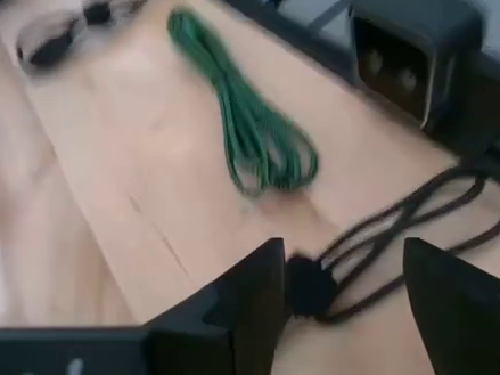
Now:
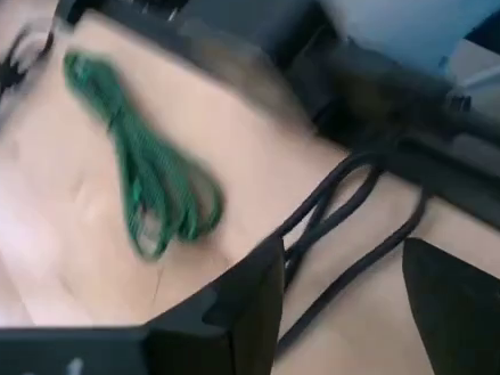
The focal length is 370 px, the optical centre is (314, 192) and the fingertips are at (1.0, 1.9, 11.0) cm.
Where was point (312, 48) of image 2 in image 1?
[458, 51]
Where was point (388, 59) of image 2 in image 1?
out of view
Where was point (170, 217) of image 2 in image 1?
[271, 165]
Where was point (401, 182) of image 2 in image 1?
[493, 184]
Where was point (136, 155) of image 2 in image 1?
[238, 109]
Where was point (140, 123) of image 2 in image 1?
[243, 84]
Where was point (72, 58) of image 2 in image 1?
[177, 16]
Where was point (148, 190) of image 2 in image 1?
[250, 140]
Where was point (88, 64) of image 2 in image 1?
[194, 24]
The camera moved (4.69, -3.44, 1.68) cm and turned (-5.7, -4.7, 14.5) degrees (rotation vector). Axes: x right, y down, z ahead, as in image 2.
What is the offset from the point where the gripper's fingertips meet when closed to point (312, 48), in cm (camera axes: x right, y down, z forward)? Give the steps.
In image 1: (458, 51)
Lens distortion: small
With the camera's turn undone = (458, 51) rotated by (5.7, 4.7, -14.5) degrees = (453, -37)
Disparity in x = 453 - 312 = 141 px
Pixels from centre = 453 - 314 = 139 px
Depth = (focal length * move right - pixels from centre * move ahead) / disparity = (370 * 4.69 - 139 * 1.68) / 141 = (1735.3 - 233.52) / 141 = 1501.78 / 141 = 10.7 cm
Right of the camera = (x - centre x) * depth / focal length = (312 - 314) * 10.7 / 370 = -0.1 cm
Down from the camera = (y - centre y) * depth / focal length = (48 - 192) * 10.7 / 370 = -4.2 cm
From the fingertips = (right, down, depth) - fingertips = (-0.1, -4.2, 10.7) - (1.0, 1.9, 11.0) = (-1.1, -6.1, -0.3) cm
Between the fingers? no
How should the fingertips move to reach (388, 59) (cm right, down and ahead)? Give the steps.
In image 1: out of view, so can't triangulate
Depth ≈ 9.3 cm
Right of the camera = (x - centre x) * depth / focal length = (388 - 314) * 9.3 / 370 = 1.9 cm
Down from the camera = (y - centre y) * depth / focal length = (59 - 192) * 9.3 / 370 = -3.3 cm
From the fingertips = (right, down, depth) - fingertips = (1.9, -3.3, 9.3) - (1.0, 1.9, 11.0) = (0.9, -5.2, -1.7) cm
Between the fingers? no
